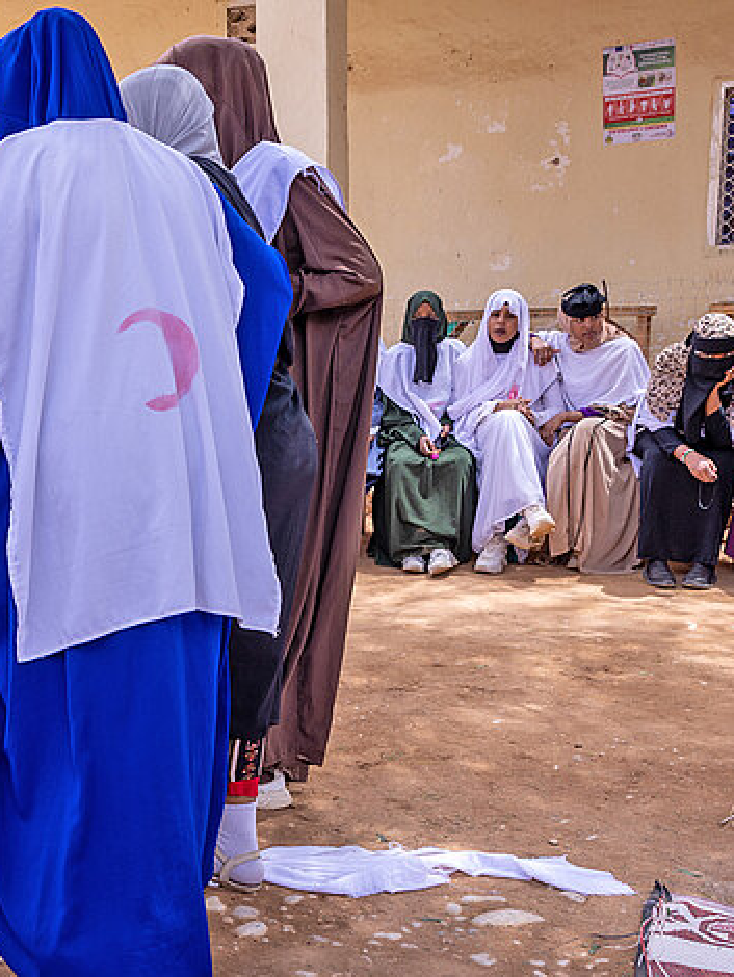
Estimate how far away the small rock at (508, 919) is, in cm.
238.9
